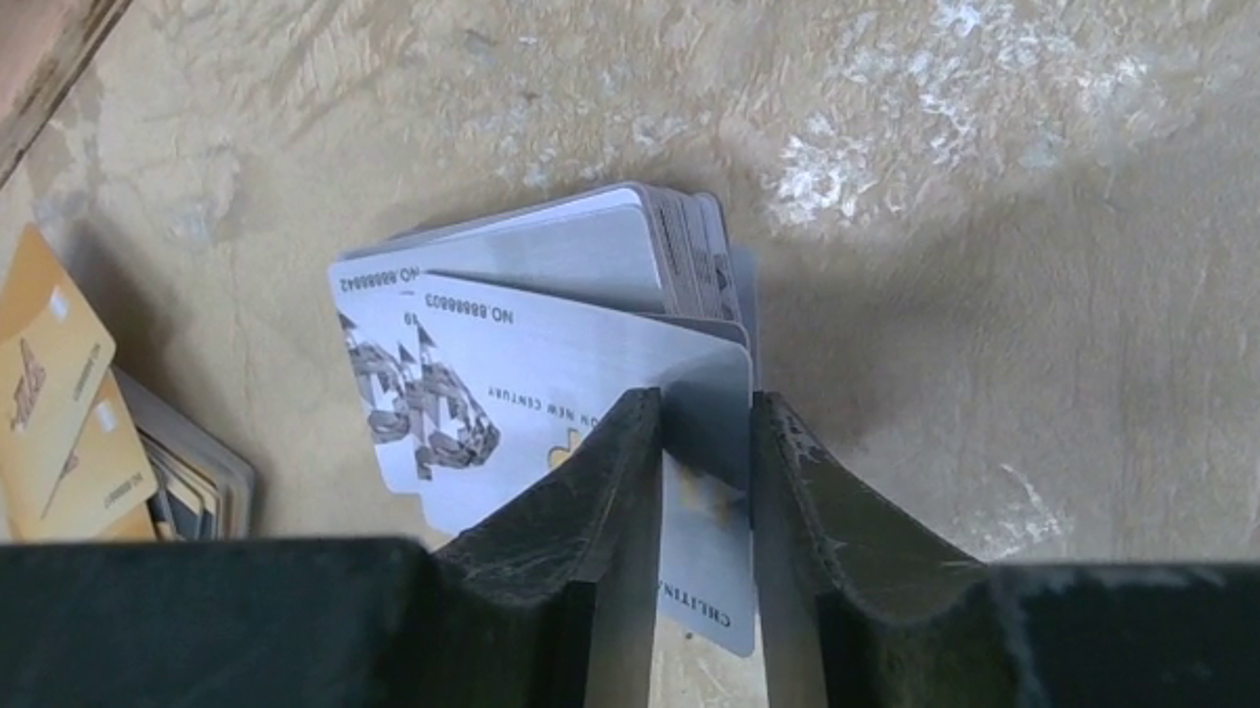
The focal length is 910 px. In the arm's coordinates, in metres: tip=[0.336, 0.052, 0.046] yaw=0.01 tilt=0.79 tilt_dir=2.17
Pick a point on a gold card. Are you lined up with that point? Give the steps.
Gold card: at (47, 346)
Spot straight below the gripper: (709, 420)
Error right in the picture ≈ -0.237 m
Error up in the picture ≈ -0.024 m (as if seen from straight overhead; perspective puts the point's pixel above the landing spot)
Picture right, in the arm's axes = (cos(yaw), sin(yaw)) = (cos(0.01), sin(0.01)) = (1.000, 0.010)
Picture up, in the arm's axes = (-sin(yaw), cos(yaw)) = (-0.010, 1.000)
Move = error right * picture right + error up * picture up = -0.237 * (1.000, 0.010) + (-0.024) * (-0.010, 1.000) = (-0.237, -0.026) m
Goal = tip + move = (0.336, 0.052) + (-0.237, -0.026) = (0.099, 0.026) m
Distance to move = sqrt((-0.237)^2 + (-0.026)^2) = 0.238 m
Lined up (within 0.02 m)? 0.238 >= 0.02, so no
